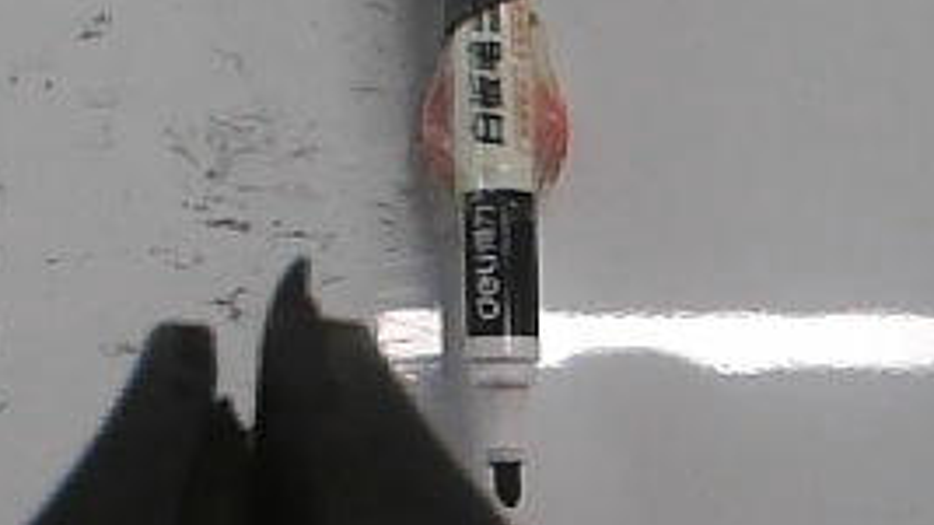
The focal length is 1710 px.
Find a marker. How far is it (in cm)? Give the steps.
Position in the image: (494, 124)
Endpoints: (432, 154), (561, 154)
Size in the image = 561 − 432 = 129 px
True size ≈ 2.5 cm
Distance from the camera = focal length × true size / size in the image = 1710 × 2.5 / 129 = 33.1 cm
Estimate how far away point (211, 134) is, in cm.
36.2
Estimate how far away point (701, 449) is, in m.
0.35
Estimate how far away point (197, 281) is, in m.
0.35
